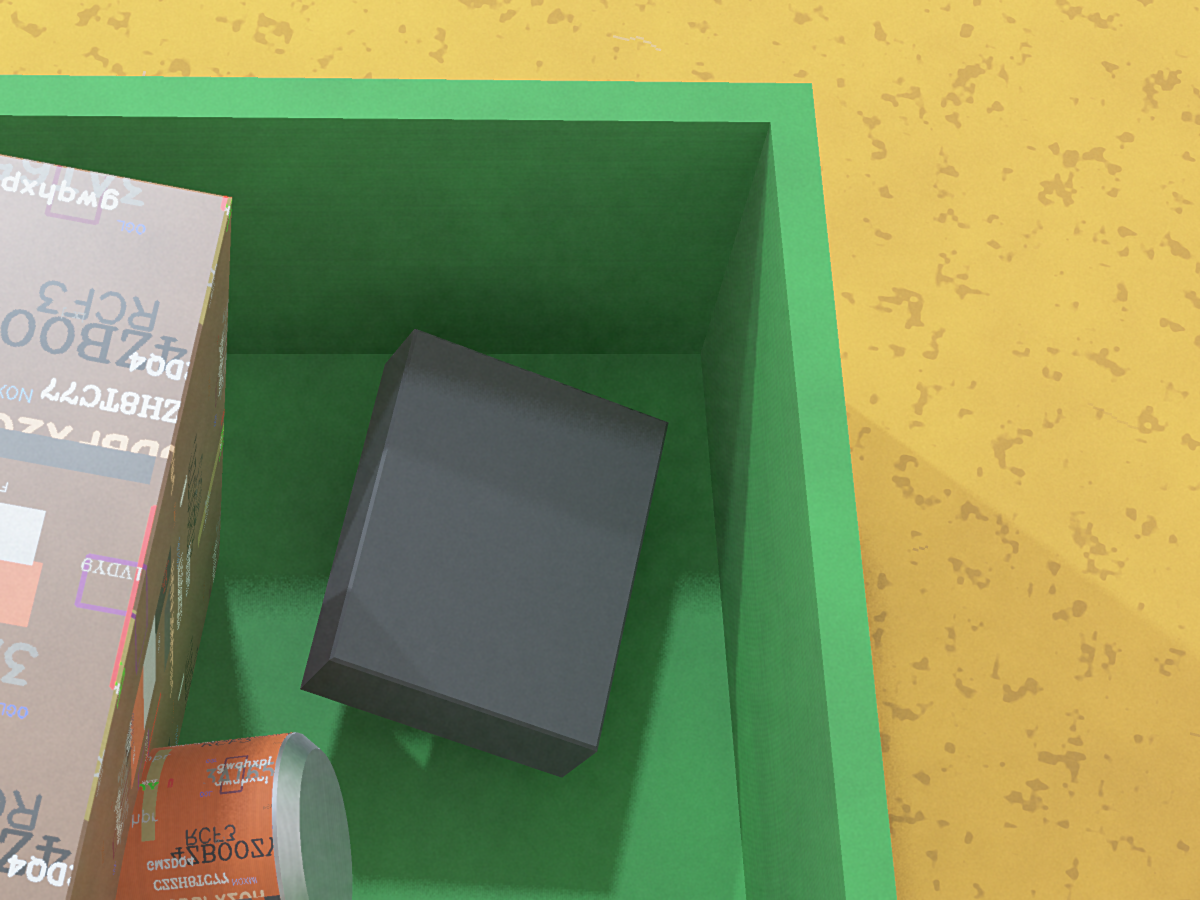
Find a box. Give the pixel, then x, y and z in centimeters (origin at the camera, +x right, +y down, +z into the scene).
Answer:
[487,556], at (-2.7, 2.6, 81.6)

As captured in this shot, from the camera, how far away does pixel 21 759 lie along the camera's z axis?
64.1 cm

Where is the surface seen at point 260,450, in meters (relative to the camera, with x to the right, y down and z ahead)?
(-0.088, 0.000, 0.876)

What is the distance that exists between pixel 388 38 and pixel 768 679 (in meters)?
0.238

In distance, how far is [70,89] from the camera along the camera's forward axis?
0.781 m

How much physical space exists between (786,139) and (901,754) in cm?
16.7

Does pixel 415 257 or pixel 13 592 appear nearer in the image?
pixel 13 592

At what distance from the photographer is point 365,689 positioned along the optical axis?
80.4 cm

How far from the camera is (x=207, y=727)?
0.840 metres

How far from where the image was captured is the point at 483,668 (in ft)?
2.642

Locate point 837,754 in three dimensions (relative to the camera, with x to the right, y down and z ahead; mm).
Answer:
(51, 66, 729)

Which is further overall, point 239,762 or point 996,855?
point 996,855

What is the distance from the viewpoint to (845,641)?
741 millimetres

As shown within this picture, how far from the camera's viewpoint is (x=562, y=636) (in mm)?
816

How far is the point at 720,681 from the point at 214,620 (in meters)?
0.129

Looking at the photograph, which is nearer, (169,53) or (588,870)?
(588,870)

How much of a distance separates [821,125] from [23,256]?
316mm

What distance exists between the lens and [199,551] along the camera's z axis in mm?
791
